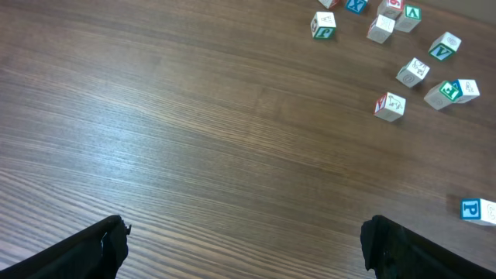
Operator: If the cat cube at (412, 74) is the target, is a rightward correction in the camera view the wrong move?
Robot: no
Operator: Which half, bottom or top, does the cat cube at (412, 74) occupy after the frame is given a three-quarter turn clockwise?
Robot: top
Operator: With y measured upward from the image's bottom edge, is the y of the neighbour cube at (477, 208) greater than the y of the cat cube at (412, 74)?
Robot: no
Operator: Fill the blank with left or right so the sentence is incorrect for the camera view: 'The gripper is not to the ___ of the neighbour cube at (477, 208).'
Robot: left
